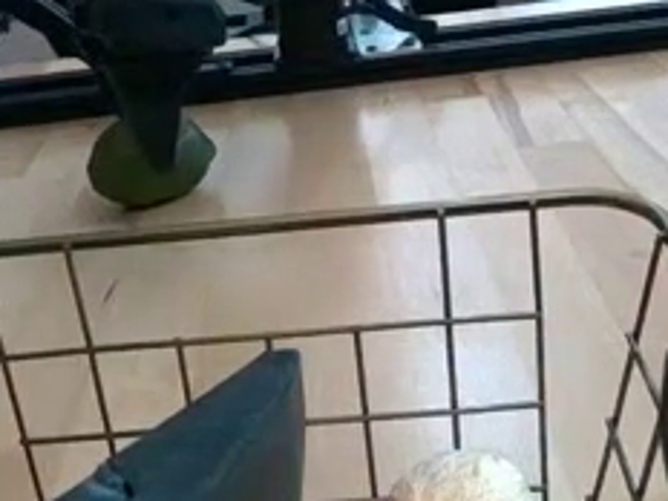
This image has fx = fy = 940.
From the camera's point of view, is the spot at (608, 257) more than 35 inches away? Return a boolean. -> false
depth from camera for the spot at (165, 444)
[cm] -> 7.9 centimetres
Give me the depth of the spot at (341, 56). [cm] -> 74.6 centimetres
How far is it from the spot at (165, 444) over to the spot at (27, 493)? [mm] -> 307 millimetres
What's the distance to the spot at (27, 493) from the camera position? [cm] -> 35.9 centimetres
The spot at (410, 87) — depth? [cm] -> 75.3 centimetres
